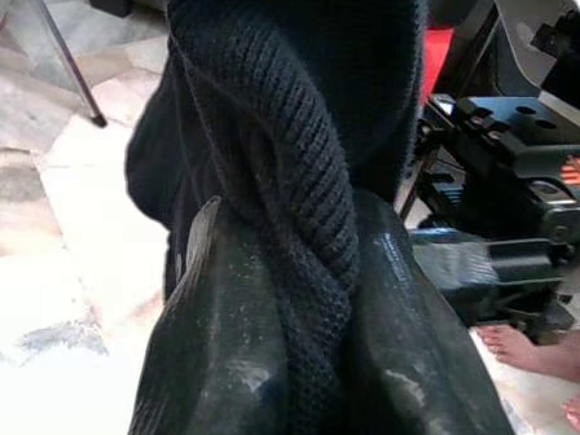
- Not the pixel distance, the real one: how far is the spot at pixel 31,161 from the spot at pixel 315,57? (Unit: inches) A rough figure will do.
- 47 in
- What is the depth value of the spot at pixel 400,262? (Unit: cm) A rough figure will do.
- 7 cm
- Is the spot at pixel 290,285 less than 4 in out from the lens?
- yes
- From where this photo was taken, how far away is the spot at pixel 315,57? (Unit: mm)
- 72 mm
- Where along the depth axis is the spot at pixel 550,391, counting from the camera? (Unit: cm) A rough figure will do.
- 112 cm
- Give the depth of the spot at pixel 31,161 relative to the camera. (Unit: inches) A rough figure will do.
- 44 in
